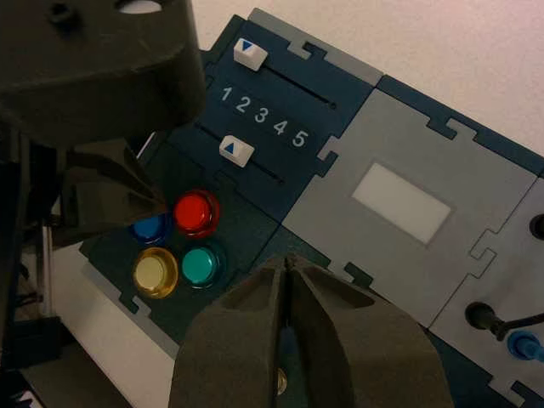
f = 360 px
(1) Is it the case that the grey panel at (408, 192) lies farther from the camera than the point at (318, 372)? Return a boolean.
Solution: True
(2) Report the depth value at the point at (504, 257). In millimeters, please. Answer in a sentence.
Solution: In camera coordinates, the point at (504, 257) has a depth of 187 millimeters.
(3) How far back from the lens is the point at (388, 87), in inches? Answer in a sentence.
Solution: The point at (388, 87) sits 8.3 inches from the camera.
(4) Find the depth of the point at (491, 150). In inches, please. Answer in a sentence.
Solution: Looking through the camera, the point at (491, 150) is about 7.7 inches away.
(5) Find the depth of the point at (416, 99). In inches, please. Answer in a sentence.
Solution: Measured from the camera, the point at (416, 99) is 8.2 inches away.
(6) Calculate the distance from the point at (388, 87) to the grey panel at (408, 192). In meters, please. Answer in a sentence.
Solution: Taking depth into account, the point at (388, 87) and the grey panel at (408, 192) are 0.062 meters apart.
